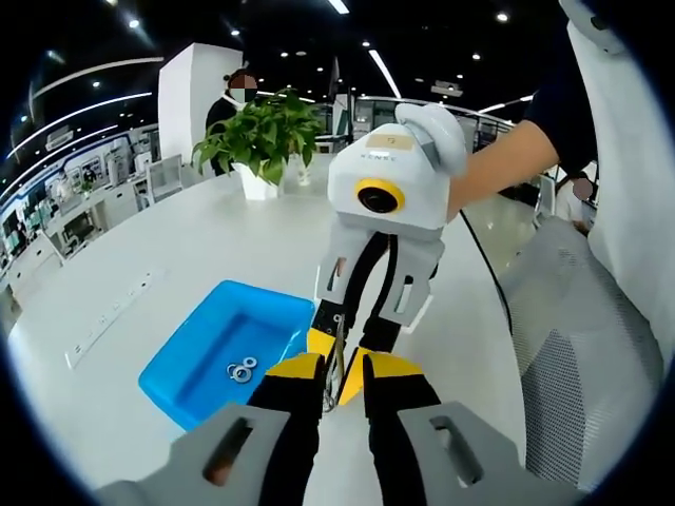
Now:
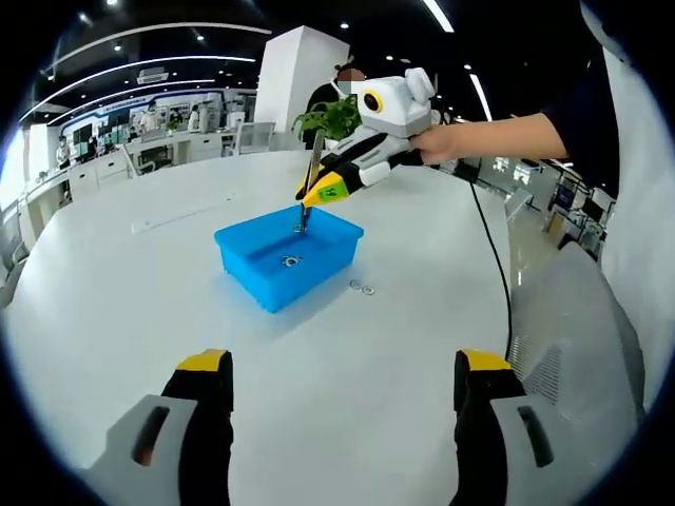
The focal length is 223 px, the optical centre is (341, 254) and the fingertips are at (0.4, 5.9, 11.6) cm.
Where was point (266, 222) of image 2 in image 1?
[195, 324]
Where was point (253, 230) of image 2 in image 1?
[181, 345]
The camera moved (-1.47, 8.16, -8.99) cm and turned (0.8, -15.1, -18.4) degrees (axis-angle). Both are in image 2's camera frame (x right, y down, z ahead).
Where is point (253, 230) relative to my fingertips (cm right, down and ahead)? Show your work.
In image 1: (181, 345)
Lens distortion: too large to triangulate
Depth by eye ≈ 29.0 cm
Right of the camera ≈ -12.2 cm
Down from the camera ≈ -3.3 cm
Offset = (right, down, depth) − fingertips = (-12.2, -3.3, 29.0) − (0.4, 5.9, 11.6) = (-12.6, -9.2, 17.4) cm
Would the fingertips close on that exact spot? no
